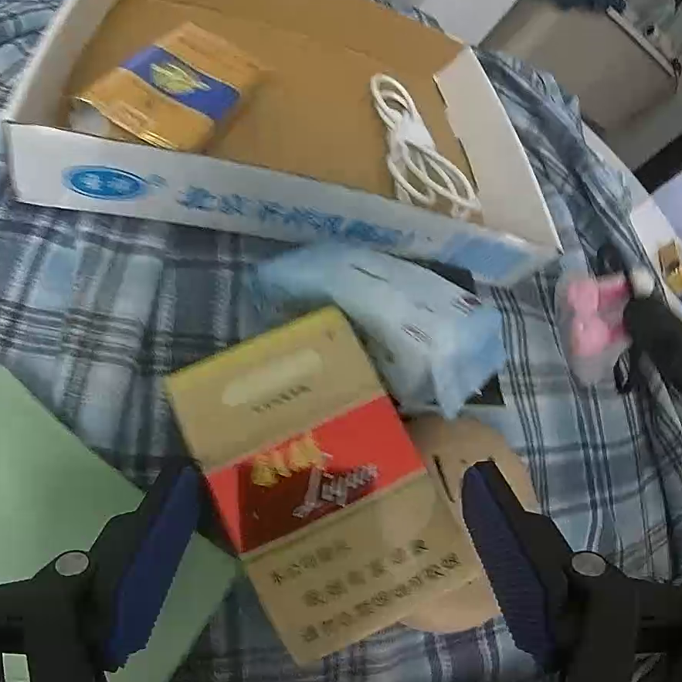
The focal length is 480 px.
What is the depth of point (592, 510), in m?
0.207
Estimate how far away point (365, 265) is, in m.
0.152
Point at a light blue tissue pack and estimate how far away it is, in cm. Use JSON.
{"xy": [433, 341], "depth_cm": 12.8}
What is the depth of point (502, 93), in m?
0.321
